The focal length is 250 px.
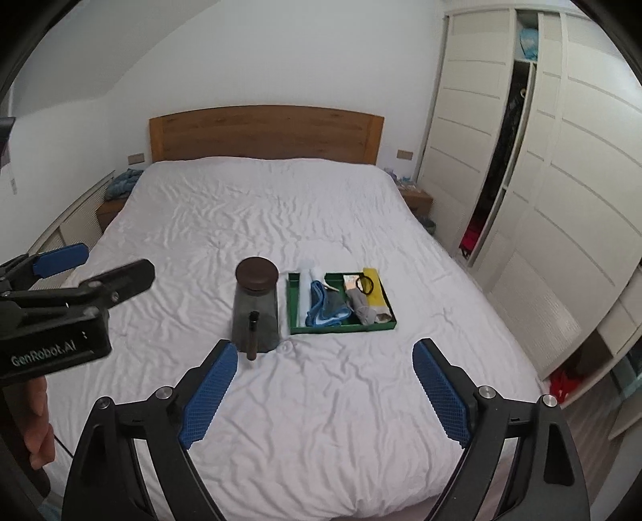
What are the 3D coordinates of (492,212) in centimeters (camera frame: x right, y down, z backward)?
(107.1, -38.6, -130.3)

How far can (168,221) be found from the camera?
977 mm

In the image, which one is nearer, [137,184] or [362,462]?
[362,462]

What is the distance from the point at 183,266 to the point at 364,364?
65.6 cm

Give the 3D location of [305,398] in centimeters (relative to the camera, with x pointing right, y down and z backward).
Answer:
(-4.2, 26.8, -48.2)

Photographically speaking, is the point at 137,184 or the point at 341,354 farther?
the point at 137,184

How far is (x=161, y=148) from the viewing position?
145.1 cm

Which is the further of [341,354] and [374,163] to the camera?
[374,163]

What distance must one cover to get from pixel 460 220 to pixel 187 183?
182.7 cm

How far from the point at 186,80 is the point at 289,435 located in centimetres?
213.6

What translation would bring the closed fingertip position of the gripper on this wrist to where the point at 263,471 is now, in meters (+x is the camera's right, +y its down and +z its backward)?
(-0.118, 0.337, -0.216)

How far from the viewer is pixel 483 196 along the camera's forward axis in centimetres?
137.0

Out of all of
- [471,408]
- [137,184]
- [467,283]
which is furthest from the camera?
[137,184]

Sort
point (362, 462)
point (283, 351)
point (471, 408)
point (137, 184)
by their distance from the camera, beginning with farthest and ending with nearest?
point (137, 184), point (283, 351), point (362, 462), point (471, 408)

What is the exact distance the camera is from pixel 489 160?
122.3 centimetres

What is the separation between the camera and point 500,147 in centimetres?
113.6

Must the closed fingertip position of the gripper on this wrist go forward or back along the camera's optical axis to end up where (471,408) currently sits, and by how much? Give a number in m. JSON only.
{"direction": "back", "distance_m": 0.055}

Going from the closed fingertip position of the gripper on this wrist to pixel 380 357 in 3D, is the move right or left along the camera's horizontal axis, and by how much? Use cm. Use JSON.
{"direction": "right", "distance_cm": 13.6}

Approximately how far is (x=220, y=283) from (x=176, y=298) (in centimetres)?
14.9

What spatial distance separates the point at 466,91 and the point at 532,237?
114.5 cm

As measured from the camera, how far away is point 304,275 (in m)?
0.750

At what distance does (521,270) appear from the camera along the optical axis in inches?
43.36

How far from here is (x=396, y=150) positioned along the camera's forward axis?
187.3 cm

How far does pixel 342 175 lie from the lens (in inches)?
57.34

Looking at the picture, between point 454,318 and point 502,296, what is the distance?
877 mm

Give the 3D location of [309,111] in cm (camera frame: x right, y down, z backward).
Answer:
(-11.3, -117.0, -153.3)

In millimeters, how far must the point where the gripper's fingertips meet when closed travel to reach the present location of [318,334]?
502
